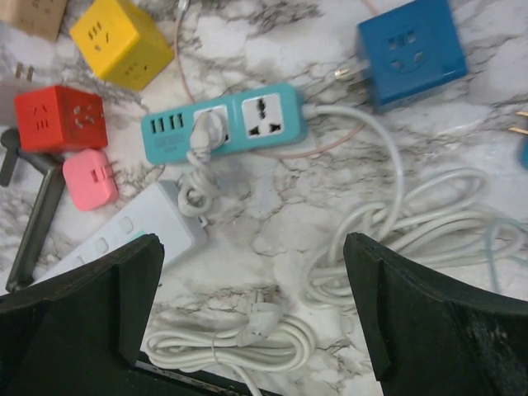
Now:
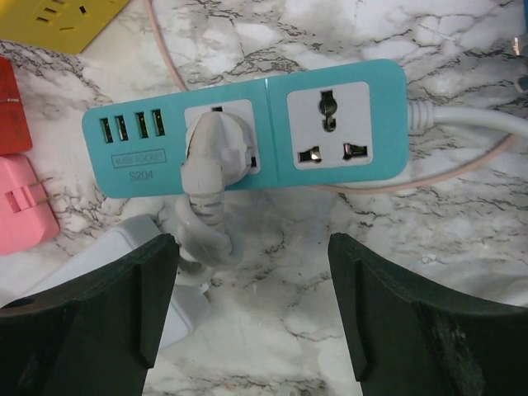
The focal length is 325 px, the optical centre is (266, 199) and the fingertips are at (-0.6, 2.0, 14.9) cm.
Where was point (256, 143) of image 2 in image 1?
[228, 127]
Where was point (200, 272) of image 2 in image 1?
[200, 207]
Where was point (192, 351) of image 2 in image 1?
[195, 273]
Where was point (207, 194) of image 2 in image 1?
[202, 147]
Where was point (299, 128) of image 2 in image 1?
[248, 118]
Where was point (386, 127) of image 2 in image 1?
[288, 114]
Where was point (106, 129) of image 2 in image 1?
[153, 126]
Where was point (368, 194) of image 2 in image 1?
[294, 158]
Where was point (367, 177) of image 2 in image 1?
[282, 140]
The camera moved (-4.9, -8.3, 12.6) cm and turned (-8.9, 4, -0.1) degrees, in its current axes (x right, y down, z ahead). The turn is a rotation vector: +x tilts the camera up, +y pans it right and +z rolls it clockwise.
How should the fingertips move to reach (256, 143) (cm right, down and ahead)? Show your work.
Match in image 1: (228, 127)
Lens distortion: small
Corrected for the turn = (228, 127) rotated by (8.9, -4, 0.1) degrees = (202, 70)
Disparity in y = 70 - 143 = -73 px
Pixels from centre = 70 - 199 = -129 px
Depth = (focal length * move down - pixels from centre * move ahead) / disparity = (325 * (-8.3) - (-129) * 12.6) / (-73) = (-2697.5 - (-1625.4)) / (-73) = -1072.1 / (-73) = 14.7 cm
Right of the camera = (x - centre x) * depth / focal length = (256 - 266) * 14.7 / 325 = -0.5 cm
Down from the camera = (y - centre y) * depth / focal length = (143 - 199) * 14.7 / 325 = -2.5 cm
Offset = (right, down, depth) - fingertips = (-0.5, -2.5, 14.7) - (-0.6, 2.0, 14.9) = (0.1, -4.5, -0.2) cm
Between the fingers? no
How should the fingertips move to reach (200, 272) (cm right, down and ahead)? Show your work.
Match in image 1: (200, 207)
Lens distortion: small
Corrected for the turn = (200, 207) rotated by (8.9, -4, 0.1) degrees = (175, 156)
Disparity in y = 156 - 272 = -116 px
Pixels from centre = 156 - 199 = -43 px
Depth = (focal length * move down - pixels from centre * move ahead) / disparity = (325 * (-8.3) - (-43) * 12.6) / (-116) = (-2697.5 - (-541.8)) / (-116) = -2155.7 / (-116) = 18.6 cm
Right of the camera = (x - centre x) * depth / focal length = (200 - 266) * 18.6 / 325 = -3.8 cm
Down from the camera = (y - centre y) * depth / focal length = (272 - 199) * 18.6 / 325 = 4.2 cm
Offset = (right, down, depth) - fingertips = (-3.8, 4.2, 18.6) - (-0.6, 2.0, 14.9) = (-3.2, 2.2, 3.7) cm
Between the fingers? no
